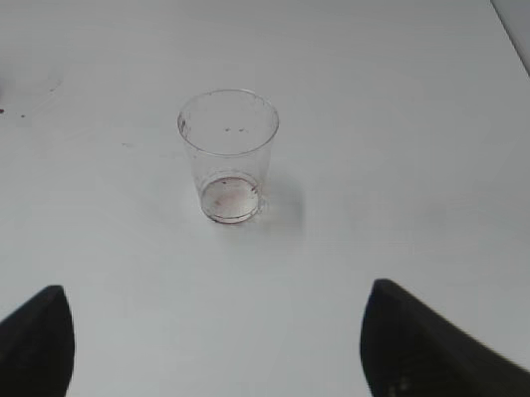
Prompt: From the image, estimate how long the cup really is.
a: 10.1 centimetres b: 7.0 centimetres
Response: a

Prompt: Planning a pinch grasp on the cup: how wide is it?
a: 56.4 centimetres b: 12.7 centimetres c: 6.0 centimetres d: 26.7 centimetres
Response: c

